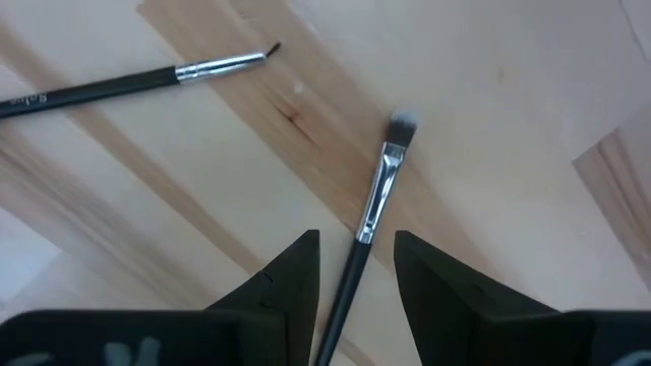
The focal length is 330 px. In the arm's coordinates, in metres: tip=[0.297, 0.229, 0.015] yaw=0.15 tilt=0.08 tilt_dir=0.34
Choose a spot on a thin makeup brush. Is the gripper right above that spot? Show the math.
Thin makeup brush: pixel (401, 131)
Going straight down, the gripper lands at: (349, 214)
Error right in the picture: about 0.019 m
Error up in the picture: about 0.032 m
Picture right, in the arm's axes = (cos(yaw), sin(yaw)) = (cos(0.15), sin(0.15)) = (0.989, 0.149)
Picture up, in the arm's axes = (-sin(yaw), cos(yaw)) = (-0.149, 0.989)
Move = error right * picture right + error up * picture up = 0.019 * (0.989, 0.149) + 0.032 * (-0.149, 0.989) = (0.014, 0.034) m
New position = tip + move = (0.297, 0.229) + (0.014, 0.034) = (0.311, 0.263) m
Length of the move = sqrt(0.014^2 + 0.034^2) = 0.037 m
Lined up (within 0.02 m)? 0.037 >= 0.02, so no
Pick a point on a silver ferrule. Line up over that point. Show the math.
Silver ferrule: pixel (392, 158)
Going straight down, the gripper lands at: (349, 214)
Error right in the picture: about 0.015 m
Error up in the picture: about 0.022 m
Picture right, in the arm's axes = (cos(yaw), sin(yaw)) = (cos(0.15), sin(0.15)) = (0.989, 0.149)
Picture up, in the arm's axes = (-sin(yaw), cos(yaw)) = (-0.149, 0.989)
Move = error right * picture right + error up * picture up = 0.015 * (0.989, 0.149) + 0.022 * (-0.149, 0.989) = (0.012, 0.024) m
New position = tip + move = (0.297, 0.229) + (0.012, 0.024) = (0.309, 0.253) m
Length of the move = sqrt(0.012^2 + 0.024^2) = 0.027 m
Already lined up (within 0.02 m)? 0.027 >= 0.02, so no
